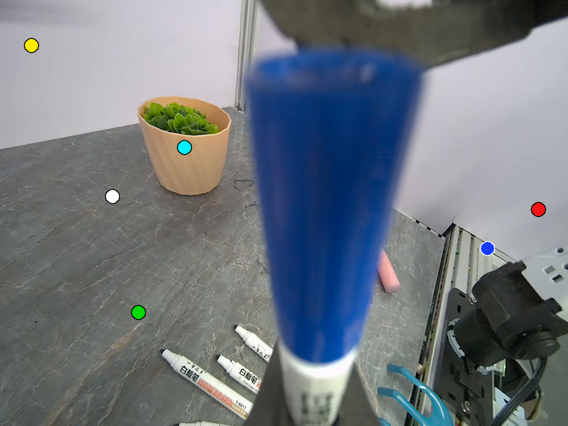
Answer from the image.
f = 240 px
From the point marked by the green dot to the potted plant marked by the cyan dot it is 8 inches.
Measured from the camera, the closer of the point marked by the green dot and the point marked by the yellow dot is the point marked by the green dot.
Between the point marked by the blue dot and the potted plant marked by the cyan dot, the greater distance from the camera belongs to the point marked by the blue dot.
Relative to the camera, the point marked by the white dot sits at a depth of 16 inches.
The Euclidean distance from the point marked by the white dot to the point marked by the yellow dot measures 10 inches.
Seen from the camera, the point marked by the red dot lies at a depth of 18 inches.
